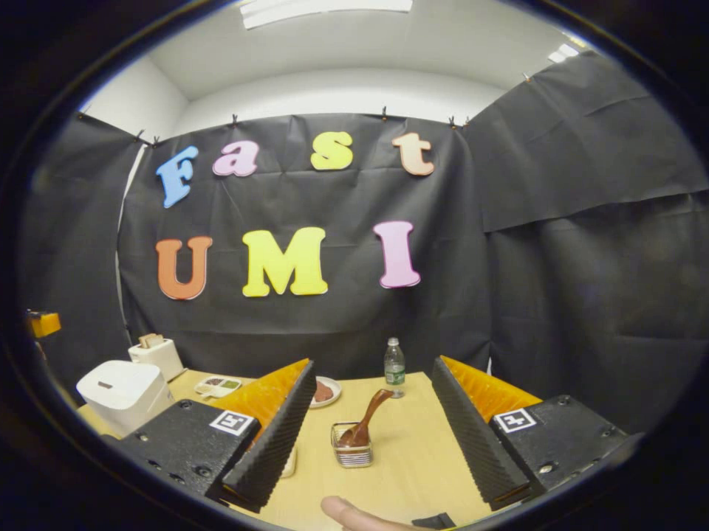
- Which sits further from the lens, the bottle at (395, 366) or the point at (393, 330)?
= point at (393, 330)
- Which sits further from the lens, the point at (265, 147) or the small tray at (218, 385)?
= point at (265, 147)
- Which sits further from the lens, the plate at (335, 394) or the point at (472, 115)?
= point at (472, 115)
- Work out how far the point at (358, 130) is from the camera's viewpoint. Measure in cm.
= 99.0
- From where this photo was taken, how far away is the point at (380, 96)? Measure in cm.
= 104.9
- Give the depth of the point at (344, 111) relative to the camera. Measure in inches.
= 39.7
